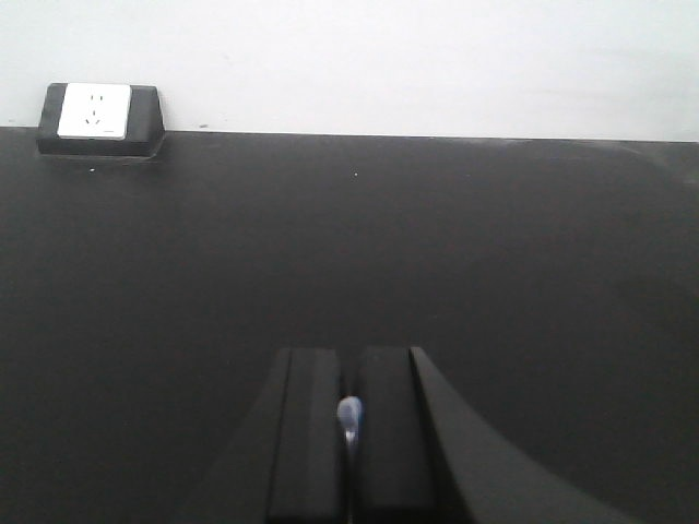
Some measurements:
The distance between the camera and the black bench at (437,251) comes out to 58 centimetres.
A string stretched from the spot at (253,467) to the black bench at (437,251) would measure 52 centimetres.
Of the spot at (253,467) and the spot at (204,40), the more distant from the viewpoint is the spot at (204,40).
